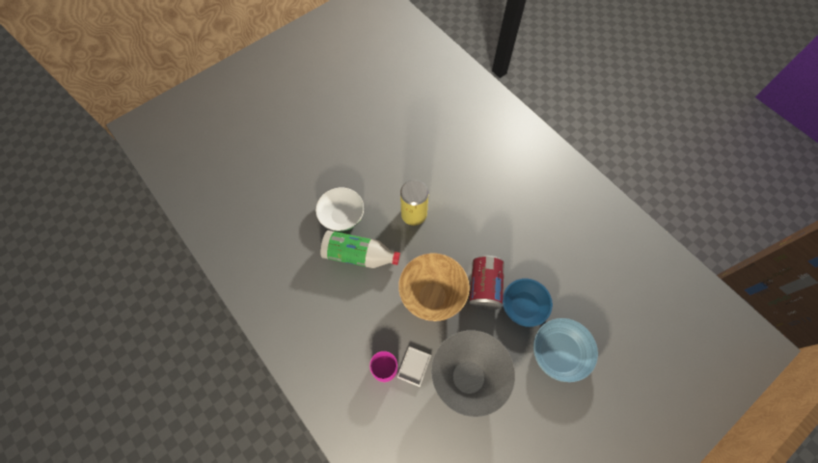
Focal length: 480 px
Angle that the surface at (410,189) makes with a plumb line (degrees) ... 90
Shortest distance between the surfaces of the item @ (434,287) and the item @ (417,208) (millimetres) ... 107
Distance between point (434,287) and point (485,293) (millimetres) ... 134
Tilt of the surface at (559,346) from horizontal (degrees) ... 0
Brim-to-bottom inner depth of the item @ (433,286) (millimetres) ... 76
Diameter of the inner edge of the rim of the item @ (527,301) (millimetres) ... 104
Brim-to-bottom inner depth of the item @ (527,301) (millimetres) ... 26
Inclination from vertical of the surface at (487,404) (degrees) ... 31
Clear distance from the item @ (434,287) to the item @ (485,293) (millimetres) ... 20
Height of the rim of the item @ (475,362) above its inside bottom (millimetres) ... 83
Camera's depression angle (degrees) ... 66
